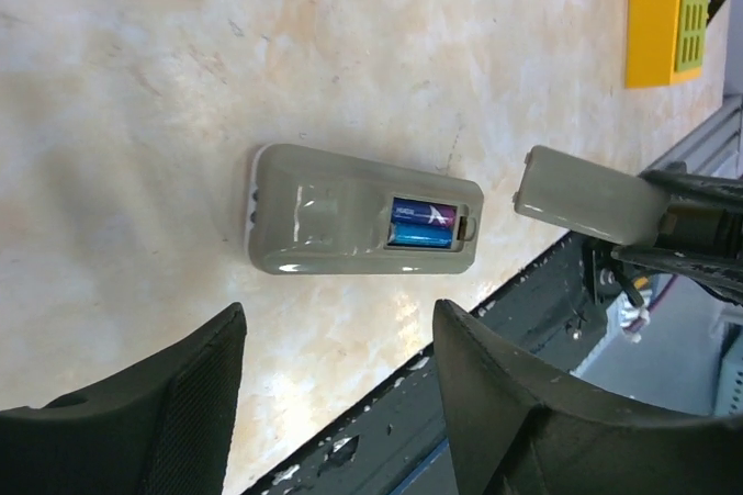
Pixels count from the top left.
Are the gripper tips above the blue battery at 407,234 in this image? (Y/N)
N.
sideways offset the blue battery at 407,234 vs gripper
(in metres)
Right by 0.029 m.
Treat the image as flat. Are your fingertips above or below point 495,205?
Below.
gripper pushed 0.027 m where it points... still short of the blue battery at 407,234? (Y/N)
Y.
